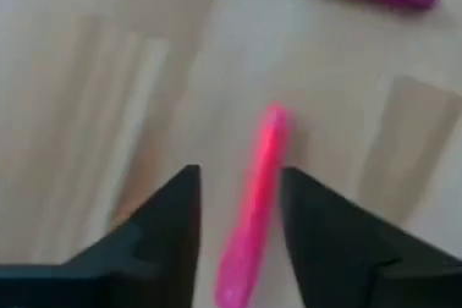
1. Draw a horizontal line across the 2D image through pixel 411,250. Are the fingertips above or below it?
above
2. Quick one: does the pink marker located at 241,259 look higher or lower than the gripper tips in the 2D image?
lower
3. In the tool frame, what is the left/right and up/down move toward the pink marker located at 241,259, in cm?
0.2 cm right and 5.2 cm down
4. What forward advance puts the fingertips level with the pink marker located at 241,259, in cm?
3.3 cm
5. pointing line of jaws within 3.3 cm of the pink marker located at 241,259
no
